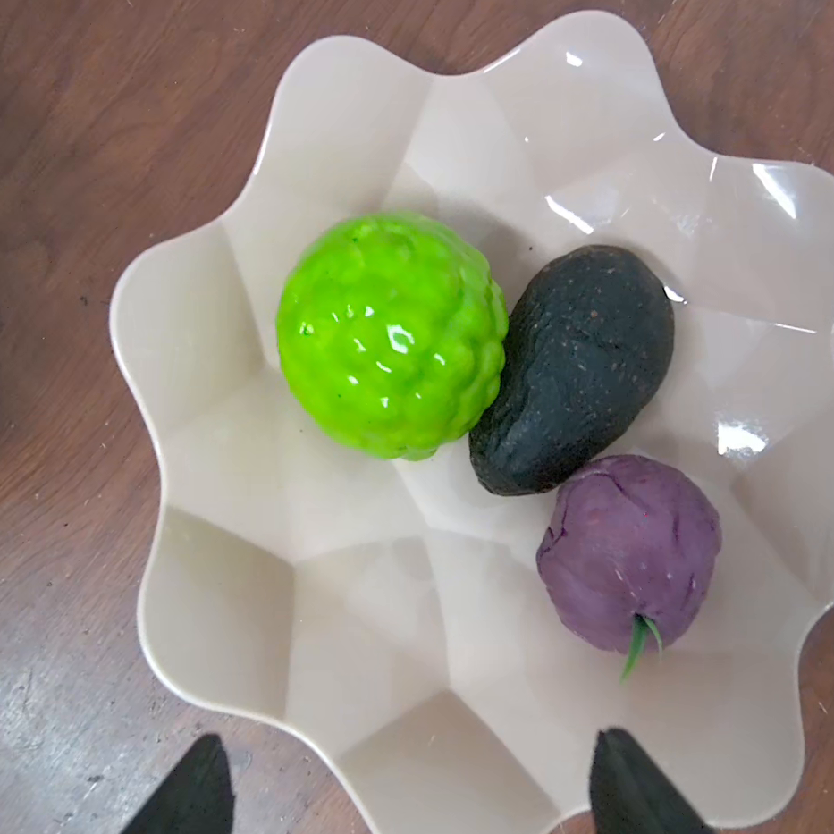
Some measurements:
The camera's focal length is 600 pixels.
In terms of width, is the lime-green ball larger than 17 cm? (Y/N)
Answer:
N
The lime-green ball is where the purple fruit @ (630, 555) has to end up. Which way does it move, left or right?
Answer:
left
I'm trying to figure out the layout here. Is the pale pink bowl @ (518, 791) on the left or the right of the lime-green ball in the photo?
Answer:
right
